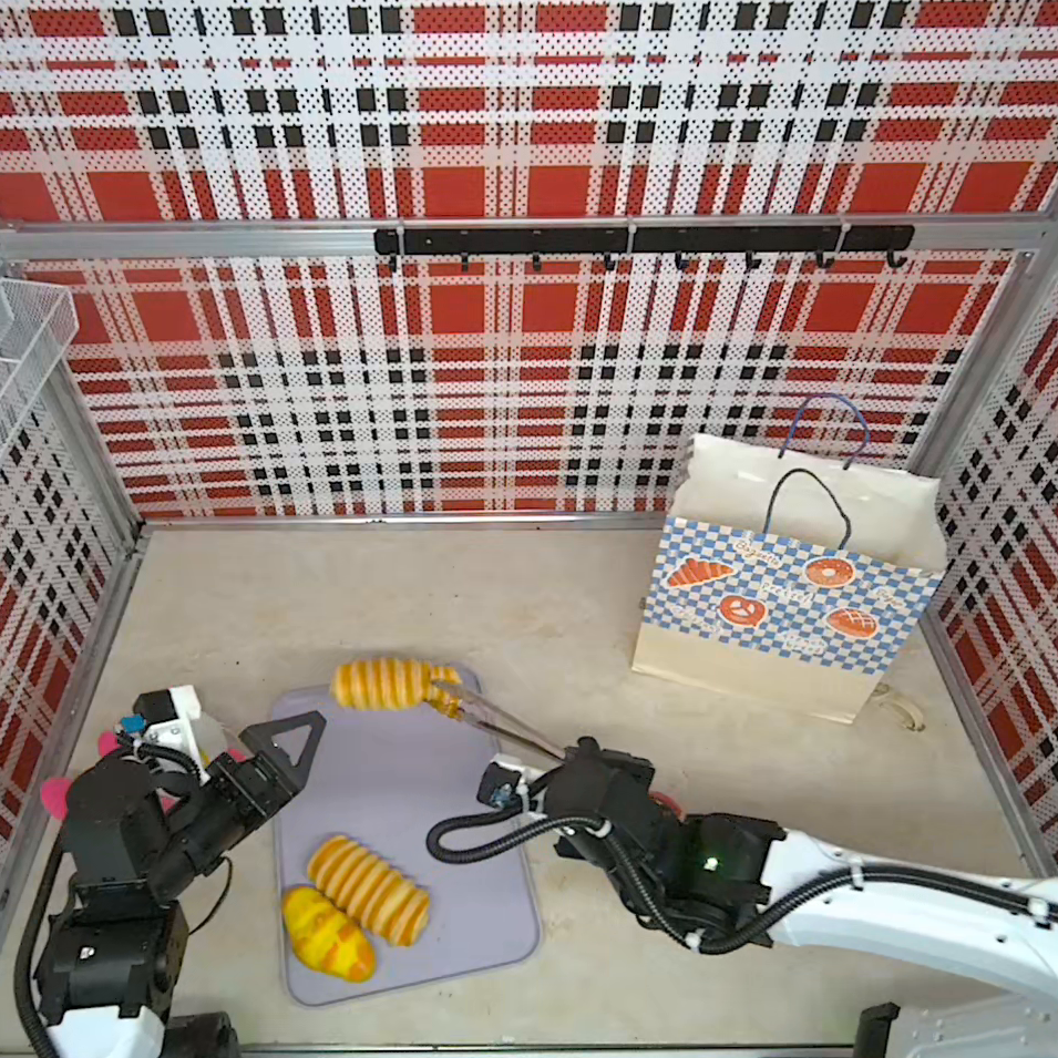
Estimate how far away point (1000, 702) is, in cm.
104.0
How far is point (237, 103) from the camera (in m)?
0.82
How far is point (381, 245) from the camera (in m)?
0.90
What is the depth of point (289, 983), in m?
0.82
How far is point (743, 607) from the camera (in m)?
0.92
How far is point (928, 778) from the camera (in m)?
0.97
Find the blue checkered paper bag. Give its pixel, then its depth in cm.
(790, 573), 86.5 cm
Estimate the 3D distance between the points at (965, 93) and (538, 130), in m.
0.43
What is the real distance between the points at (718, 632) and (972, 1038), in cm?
47.7
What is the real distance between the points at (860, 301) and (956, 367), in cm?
17.8
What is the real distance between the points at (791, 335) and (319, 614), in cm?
72.9
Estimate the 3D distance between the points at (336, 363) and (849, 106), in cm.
64.4
